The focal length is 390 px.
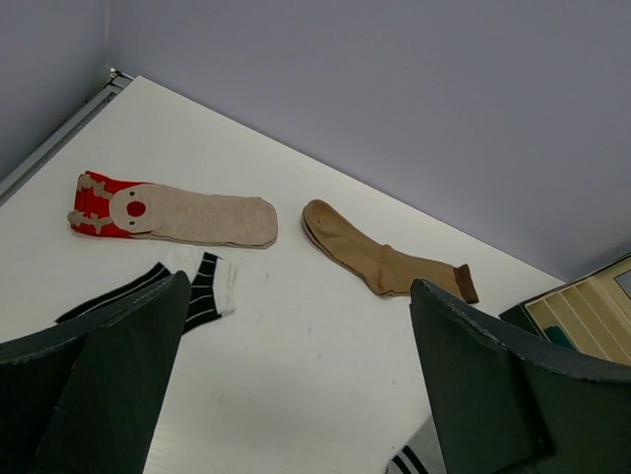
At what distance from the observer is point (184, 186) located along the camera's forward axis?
525mm

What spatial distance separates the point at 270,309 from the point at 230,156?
0.834 feet

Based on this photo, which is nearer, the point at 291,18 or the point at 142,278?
the point at 142,278

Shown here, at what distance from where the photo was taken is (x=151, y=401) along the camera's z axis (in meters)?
0.12

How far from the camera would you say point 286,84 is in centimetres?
58.4

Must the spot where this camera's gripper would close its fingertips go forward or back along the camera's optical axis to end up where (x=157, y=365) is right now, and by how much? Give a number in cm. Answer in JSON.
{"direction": "back", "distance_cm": 2.9}

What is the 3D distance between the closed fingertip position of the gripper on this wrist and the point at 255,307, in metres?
0.33

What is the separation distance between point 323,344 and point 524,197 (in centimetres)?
43.8

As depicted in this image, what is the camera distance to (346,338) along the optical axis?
19.47 inches

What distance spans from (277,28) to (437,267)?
0.43 meters

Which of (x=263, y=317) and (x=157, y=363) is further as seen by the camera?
(x=263, y=317)

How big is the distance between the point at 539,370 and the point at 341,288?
18.68 inches

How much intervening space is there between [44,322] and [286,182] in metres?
0.37

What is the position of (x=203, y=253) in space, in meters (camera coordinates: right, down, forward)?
(-0.134, 0.017, 0.469)

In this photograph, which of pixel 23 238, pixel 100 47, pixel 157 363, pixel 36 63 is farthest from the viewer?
pixel 100 47

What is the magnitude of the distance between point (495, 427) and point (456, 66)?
1.774 feet

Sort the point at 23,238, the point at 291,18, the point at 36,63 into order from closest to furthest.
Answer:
1. the point at 23,238
2. the point at 36,63
3. the point at 291,18

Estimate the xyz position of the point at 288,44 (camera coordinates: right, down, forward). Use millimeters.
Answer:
(-36, -274, 540)

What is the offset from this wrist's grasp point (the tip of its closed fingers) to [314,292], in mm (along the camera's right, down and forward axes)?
(6, 53, 364)

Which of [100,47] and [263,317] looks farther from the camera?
[100,47]

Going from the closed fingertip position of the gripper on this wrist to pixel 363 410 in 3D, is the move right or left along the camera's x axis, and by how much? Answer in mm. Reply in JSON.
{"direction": "right", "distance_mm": 64}

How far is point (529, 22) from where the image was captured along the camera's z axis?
46.6 centimetres

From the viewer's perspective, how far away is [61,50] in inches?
19.11

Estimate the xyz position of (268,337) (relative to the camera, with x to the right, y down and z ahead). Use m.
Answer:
(-0.053, 0.114, 0.452)

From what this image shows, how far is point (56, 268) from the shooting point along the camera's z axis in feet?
1.30

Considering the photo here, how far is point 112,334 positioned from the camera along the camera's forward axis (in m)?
0.09

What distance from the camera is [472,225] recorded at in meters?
0.72
